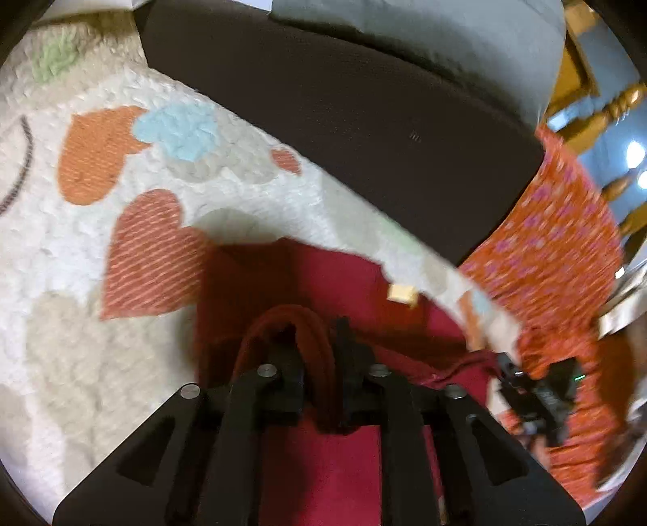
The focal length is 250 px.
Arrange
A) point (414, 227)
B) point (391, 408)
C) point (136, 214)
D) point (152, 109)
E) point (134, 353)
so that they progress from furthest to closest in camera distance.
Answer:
point (414, 227) > point (152, 109) > point (136, 214) > point (134, 353) > point (391, 408)

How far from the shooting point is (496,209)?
29.5cm

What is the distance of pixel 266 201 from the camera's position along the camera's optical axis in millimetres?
213

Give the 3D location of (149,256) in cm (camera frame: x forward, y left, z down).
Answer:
(14.1, 11.6, -0.7)

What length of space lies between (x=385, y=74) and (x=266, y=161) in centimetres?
16.0

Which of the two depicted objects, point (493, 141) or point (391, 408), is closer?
point (391, 408)

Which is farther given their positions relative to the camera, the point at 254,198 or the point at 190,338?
the point at 254,198

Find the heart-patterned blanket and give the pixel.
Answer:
[80, 283]

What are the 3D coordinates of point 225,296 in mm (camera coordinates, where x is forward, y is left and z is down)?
(140, 56, 18)

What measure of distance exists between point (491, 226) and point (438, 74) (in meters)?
0.241

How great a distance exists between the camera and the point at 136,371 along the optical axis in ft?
0.381

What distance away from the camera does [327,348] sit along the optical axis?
89mm

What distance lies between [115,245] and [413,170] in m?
0.317

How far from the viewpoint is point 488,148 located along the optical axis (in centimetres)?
23.1

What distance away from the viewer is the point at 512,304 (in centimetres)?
48.9

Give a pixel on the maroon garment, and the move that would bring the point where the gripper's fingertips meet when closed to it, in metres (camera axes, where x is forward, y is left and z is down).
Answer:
(335, 278), offset (0.079, -0.013, -0.024)

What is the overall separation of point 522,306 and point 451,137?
515mm

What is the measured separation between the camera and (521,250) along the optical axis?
1.123 ft

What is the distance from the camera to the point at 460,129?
0.744 feet
